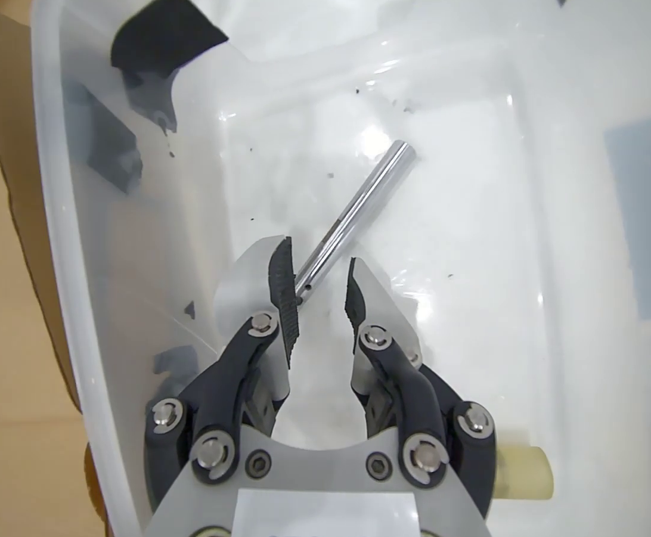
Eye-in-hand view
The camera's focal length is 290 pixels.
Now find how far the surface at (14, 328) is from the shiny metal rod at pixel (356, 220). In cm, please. About 21.5 cm
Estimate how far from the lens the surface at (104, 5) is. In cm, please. About 9.2 cm
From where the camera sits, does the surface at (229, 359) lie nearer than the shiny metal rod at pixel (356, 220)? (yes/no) Yes
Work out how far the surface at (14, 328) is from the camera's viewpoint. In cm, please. About 15.5 cm
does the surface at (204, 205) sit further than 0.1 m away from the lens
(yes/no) Yes
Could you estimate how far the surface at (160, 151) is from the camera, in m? About 0.134 m
